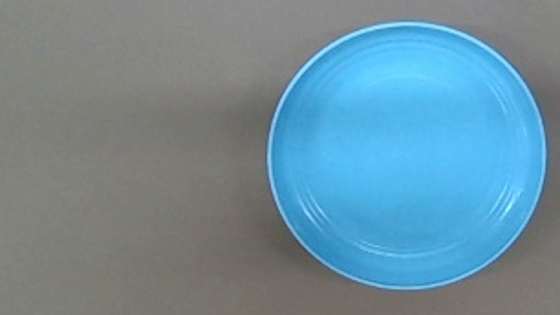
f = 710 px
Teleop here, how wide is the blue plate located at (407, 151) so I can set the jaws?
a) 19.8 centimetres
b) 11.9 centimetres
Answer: a)
